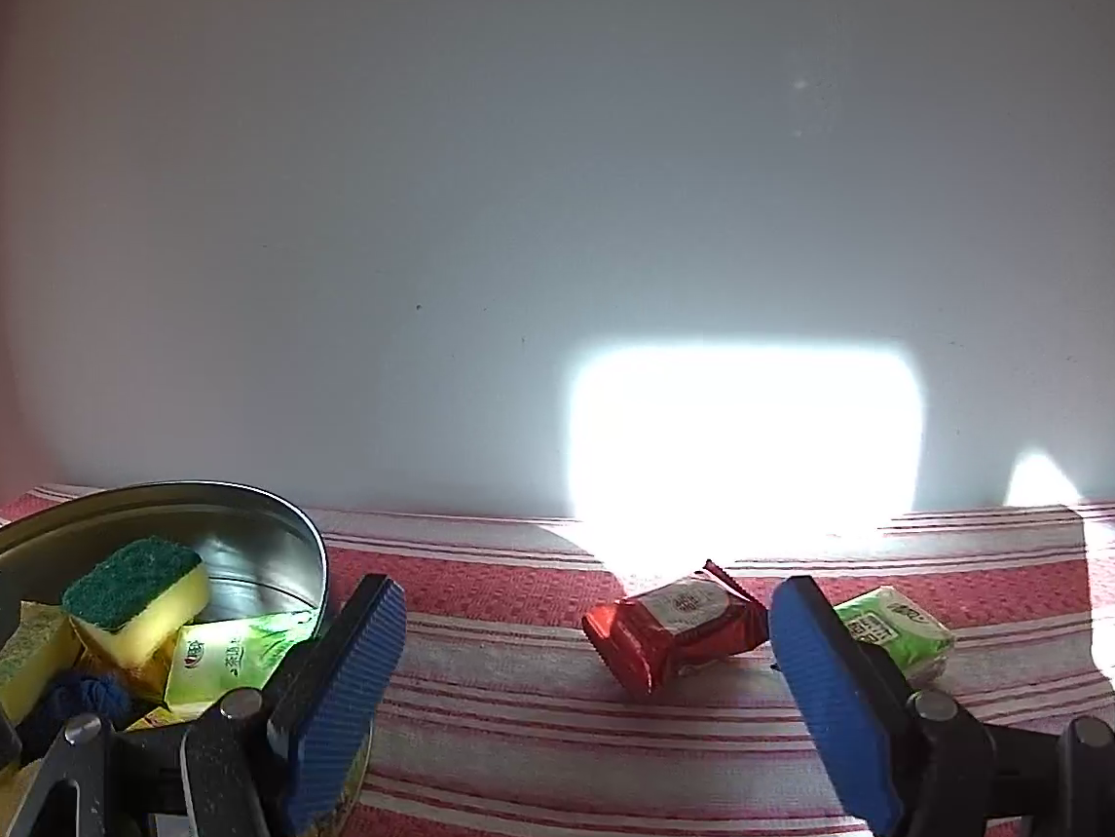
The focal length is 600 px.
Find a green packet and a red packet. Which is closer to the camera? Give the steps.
Green packet: pixel (233, 653), depth ≈ 19.5 cm
Red packet: pixel (676, 629), depth ≈ 22.8 cm
Depths: 19.5 < 22.8
Closer: green packet
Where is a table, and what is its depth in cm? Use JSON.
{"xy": [676, 835], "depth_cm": 17.6}
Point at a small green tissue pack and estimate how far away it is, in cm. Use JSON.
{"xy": [900, 629], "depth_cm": 21.7}
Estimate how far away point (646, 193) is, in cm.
31.5
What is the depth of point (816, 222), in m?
0.31
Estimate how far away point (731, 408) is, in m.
0.36
